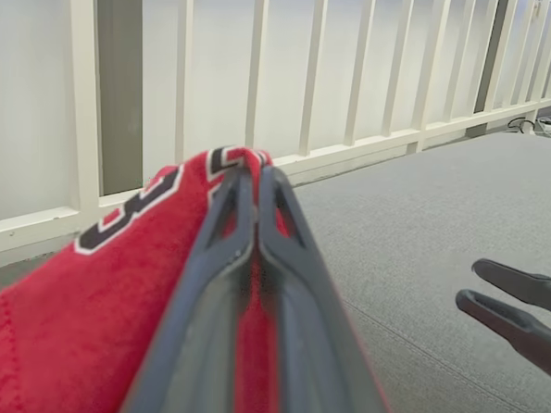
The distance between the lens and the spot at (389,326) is 49.6 centimeters.
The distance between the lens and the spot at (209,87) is 113.7 centimeters.
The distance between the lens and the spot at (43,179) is 93.8 centimeters.
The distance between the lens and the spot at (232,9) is 109.5 centimeters.
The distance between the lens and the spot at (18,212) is 92.4 centimeters.
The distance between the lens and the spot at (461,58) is 179.1 centimeters.
